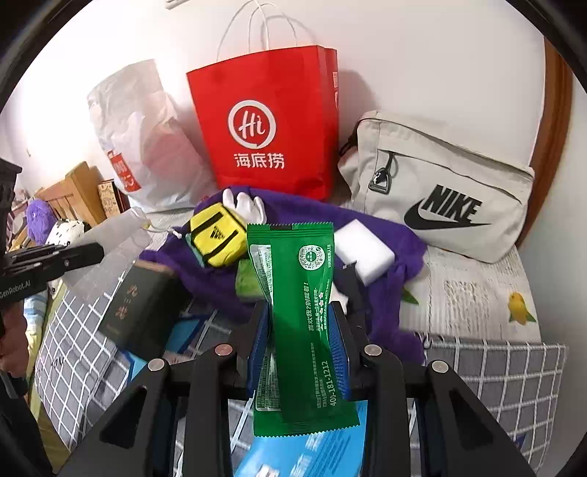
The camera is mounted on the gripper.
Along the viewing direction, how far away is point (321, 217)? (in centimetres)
The range from the camera to point (321, 217) is 35.4 cm.

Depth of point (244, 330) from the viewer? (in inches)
The depth of point (244, 330) is 3.6 in.

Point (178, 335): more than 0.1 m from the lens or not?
yes

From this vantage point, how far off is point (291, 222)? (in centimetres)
The camera sees point (291, 222) at a depth of 37.0 cm.

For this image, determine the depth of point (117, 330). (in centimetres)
From where the picture was taken, point (117, 330) is about 18.7 cm away.

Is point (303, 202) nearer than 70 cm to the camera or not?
yes

